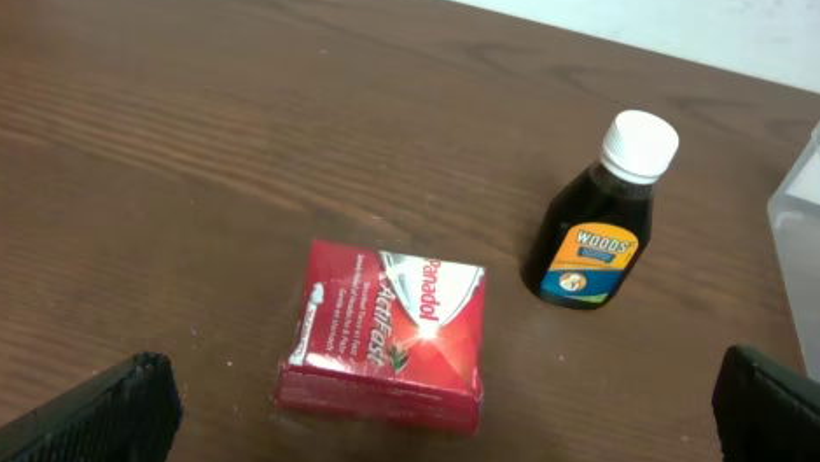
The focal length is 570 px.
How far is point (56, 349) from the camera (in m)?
0.243
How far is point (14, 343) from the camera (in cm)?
24.1
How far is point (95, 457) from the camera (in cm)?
7.4
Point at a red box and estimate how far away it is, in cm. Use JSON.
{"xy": [383, 359], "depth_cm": 23.2}
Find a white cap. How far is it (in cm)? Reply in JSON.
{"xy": [640, 142], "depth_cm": 25.0}
